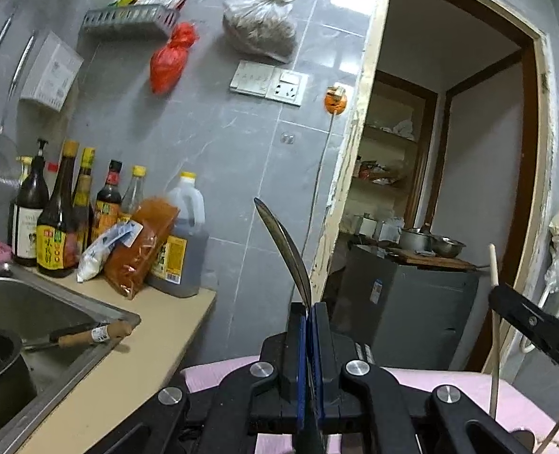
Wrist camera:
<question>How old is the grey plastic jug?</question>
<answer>The photo doesn't show how old the jug is.</answer>
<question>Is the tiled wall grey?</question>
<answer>Yes, it's grey.</answer>
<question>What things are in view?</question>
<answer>There are sauce bottles, a plastic jug, bags, a sink, a knife, pots, a doorway, a wall socket and a black gripper.</answer>
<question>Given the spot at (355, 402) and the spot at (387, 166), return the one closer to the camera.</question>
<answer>The spot at (355, 402)</answer>
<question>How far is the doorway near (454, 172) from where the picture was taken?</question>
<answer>1.589 metres</answer>
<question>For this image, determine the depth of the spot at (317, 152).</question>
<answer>0.664 metres</answer>
